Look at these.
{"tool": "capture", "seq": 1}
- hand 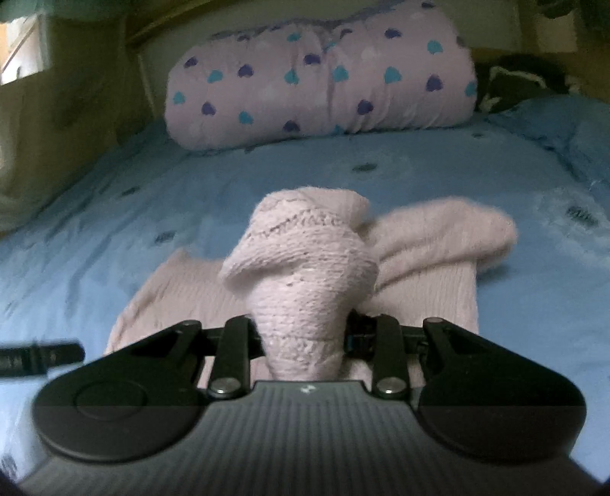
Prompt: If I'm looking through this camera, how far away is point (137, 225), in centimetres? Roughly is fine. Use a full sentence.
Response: As far as I can tell, point (137, 225) is 44 cm from the camera.

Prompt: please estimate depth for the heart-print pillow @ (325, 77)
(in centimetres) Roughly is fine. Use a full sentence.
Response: The distance from the camera to the heart-print pillow @ (325, 77) is 62 cm.

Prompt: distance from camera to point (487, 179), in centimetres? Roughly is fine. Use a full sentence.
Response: In this image, the depth of point (487, 179) is roughly 37 cm.

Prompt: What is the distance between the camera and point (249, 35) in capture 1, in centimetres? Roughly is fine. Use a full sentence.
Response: Point (249, 35) in capture 1 appears at a camera distance of 68 cm.

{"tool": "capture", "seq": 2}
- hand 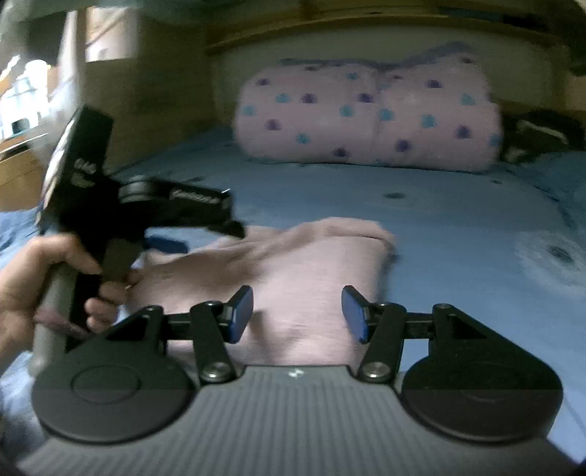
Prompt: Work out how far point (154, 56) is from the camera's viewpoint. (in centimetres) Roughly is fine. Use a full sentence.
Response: From the lens, point (154, 56) is about 108 cm away.

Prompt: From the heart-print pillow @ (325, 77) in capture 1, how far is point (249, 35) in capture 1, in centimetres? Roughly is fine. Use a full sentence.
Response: The heart-print pillow @ (325, 77) in capture 1 and point (249, 35) in capture 1 sit about 31 cm from each other.

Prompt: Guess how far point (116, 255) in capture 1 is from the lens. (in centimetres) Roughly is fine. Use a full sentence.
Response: The camera depth at point (116, 255) in capture 1 is 36 cm.

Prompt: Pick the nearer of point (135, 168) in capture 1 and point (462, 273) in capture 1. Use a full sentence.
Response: Depth-wise, of point (135, 168) in capture 1 and point (462, 273) in capture 1, the nearer is point (462, 273) in capture 1.

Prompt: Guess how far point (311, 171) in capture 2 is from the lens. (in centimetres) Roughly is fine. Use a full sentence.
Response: The range from the camera to point (311, 171) in capture 2 is 79 cm.

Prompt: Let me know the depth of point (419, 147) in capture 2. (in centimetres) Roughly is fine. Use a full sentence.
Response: As far as I can tell, point (419, 147) in capture 2 is 70 cm from the camera.

